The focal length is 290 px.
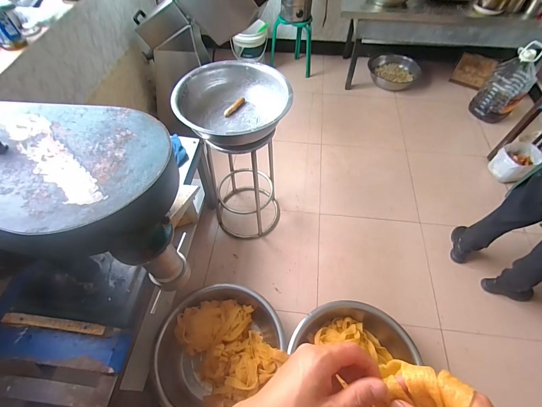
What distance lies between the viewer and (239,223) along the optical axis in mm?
1660

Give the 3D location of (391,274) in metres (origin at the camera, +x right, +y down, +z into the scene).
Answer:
(0.651, 0.383, 1.580)

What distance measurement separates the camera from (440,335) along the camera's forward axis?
54.45 inches

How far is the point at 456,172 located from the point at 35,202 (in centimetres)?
229.0

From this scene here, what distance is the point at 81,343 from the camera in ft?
2.983

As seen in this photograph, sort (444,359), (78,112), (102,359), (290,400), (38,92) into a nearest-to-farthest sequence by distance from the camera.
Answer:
(290,400) < (78,112) < (102,359) < (38,92) < (444,359)

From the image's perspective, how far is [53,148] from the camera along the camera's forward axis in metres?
0.468

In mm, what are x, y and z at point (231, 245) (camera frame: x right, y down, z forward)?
(-224, 235, 1639)

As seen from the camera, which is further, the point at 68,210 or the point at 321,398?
the point at 68,210

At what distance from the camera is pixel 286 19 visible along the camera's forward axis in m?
2.272

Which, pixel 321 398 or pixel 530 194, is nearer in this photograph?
pixel 321 398

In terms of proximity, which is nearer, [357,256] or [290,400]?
[290,400]

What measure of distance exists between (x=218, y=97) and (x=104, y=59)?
2.268 ft

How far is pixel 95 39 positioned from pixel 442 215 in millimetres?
2078

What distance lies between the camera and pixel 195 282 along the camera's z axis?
59.44 inches

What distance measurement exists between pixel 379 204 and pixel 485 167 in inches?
34.80

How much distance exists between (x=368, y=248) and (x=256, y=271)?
0.643 meters

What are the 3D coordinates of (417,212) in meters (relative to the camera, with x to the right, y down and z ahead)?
(0.901, 0.057, 1.796)

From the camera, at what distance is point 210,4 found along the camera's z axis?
1532 mm

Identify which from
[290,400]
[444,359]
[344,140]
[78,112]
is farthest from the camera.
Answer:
[344,140]

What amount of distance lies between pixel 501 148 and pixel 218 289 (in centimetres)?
201.6

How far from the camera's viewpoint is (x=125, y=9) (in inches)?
62.03

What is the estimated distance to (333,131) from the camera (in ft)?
7.330
